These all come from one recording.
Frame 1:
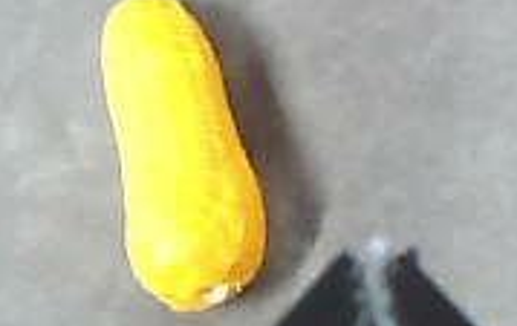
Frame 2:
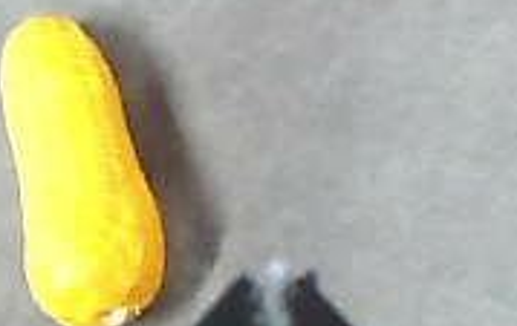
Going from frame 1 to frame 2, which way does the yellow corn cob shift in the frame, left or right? Left
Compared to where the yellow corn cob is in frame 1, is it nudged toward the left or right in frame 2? Left
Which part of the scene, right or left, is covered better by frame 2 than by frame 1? Right
